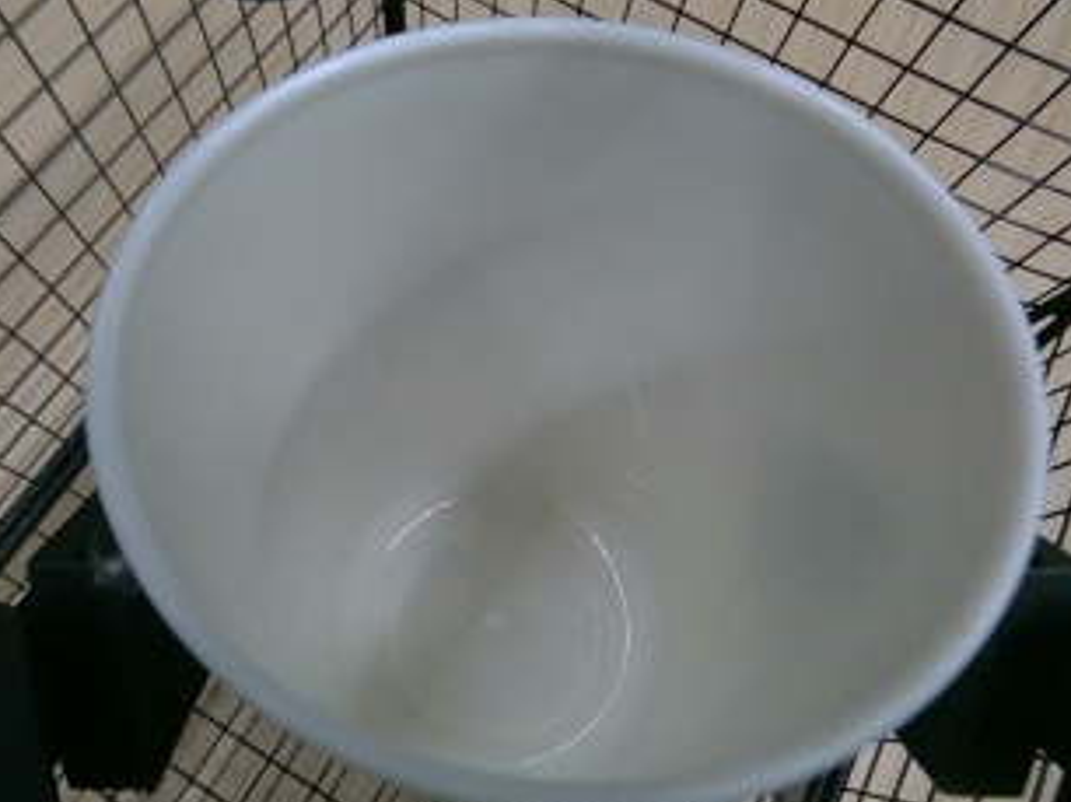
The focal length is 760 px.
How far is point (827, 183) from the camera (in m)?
0.062
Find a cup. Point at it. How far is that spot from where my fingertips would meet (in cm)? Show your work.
Where the fingertips would meet: pixel (509, 460), depth ≈ 11.4 cm
Cup: pixel (698, 386), depth ≈ 8.5 cm
Forward = object depth - fingertip depth = 8.5 - 11.4 = -2.9 cm
Right of the fingertips ≈ 1.9 cm
Down from the fingertips ≈ -1.0 cm
Straight-line distance = √(forward² + right² + down²) = √((-2.9)² + 1.9² + (-1.0)²) = 3.6 cm
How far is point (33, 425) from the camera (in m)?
0.211
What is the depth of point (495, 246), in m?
0.082
